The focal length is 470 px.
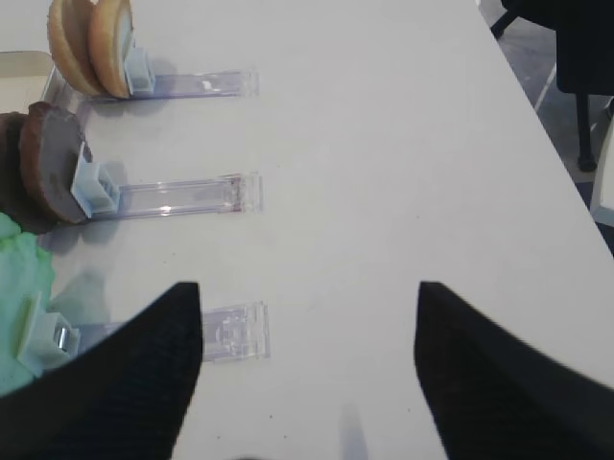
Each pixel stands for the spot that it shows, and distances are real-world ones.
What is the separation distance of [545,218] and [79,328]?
1.134 ft

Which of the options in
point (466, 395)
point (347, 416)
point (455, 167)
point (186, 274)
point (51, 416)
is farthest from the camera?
point (455, 167)

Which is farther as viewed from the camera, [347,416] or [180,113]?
[180,113]

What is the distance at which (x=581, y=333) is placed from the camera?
31.6 centimetres

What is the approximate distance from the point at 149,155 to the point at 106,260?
10.3 centimetres

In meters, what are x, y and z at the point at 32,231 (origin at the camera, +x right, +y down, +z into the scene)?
(-0.175, 0.010, 0.298)

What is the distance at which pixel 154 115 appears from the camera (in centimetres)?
42.0

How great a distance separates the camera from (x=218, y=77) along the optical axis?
45.7 centimetres

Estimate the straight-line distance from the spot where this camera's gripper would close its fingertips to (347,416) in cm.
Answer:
18.5

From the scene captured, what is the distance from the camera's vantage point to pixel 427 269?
340 mm

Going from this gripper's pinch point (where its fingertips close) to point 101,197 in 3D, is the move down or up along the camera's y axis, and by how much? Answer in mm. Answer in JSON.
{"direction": "up", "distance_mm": 38}

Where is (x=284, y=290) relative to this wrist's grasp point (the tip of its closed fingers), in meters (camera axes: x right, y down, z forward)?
(-0.017, 0.027, 0.200)

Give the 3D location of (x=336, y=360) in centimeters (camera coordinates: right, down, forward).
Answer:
(1.7, 9.2, 29.7)

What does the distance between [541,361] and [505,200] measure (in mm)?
325

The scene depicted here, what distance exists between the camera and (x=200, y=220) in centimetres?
35.4

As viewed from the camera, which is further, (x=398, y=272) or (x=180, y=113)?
(x=180, y=113)

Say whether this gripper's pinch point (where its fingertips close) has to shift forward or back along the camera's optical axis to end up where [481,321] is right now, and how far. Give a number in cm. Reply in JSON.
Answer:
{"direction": "back", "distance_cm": 2.6}

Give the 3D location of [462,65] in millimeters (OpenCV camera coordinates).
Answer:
(158, -155, 486)

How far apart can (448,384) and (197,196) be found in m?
0.297

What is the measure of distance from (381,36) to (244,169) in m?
0.235

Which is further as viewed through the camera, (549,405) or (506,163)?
(506,163)

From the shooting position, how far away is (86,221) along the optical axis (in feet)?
1.124

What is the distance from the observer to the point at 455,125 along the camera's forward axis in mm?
432

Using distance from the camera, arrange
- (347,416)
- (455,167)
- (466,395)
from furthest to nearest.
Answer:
1. (455,167)
2. (347,416)
3. (466,395)

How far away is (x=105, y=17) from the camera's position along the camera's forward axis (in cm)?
35.3

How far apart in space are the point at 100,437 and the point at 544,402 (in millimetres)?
62

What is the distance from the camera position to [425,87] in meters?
0.463
